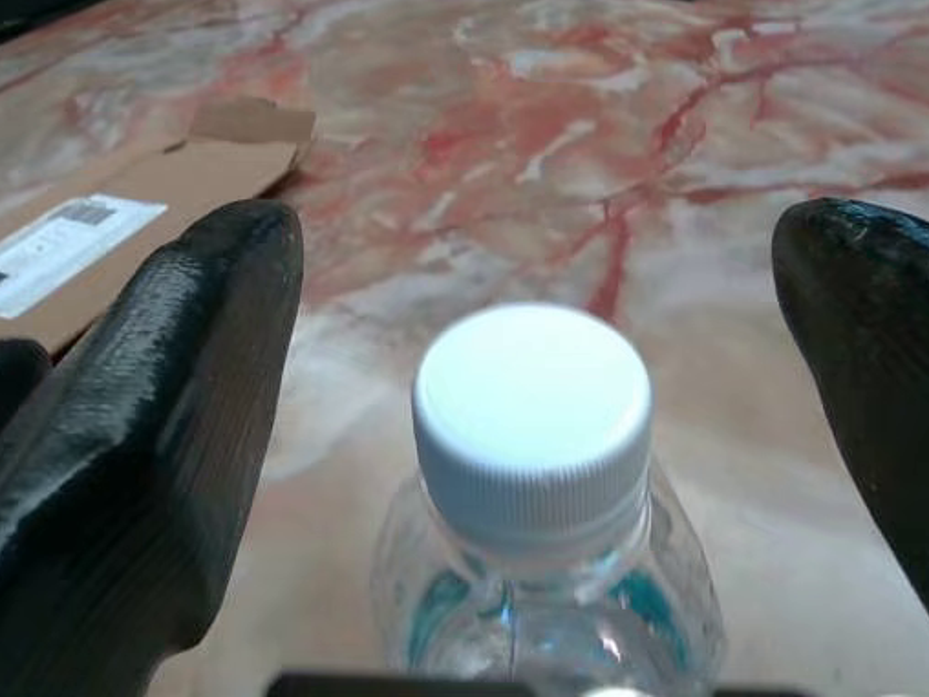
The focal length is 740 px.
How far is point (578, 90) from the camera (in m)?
0.49
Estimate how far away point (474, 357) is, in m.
0.10
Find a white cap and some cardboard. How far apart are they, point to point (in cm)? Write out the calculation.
White cap: pixel (531, 396), depth ≈ 8.9 cm
Cardboard: pixel (238, 149), depth ≈ 45.0 cm
Offset across the image ≈ 14.9 cm
Depth offset = 45.0 - 8.9 = 36.1 cm
Straight-line distance = sqrt(offset across the image^2 + depth offset^2) = sqrt(14.9^2 + 36.1^2) = 39.1 cm
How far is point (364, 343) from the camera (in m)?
0.31
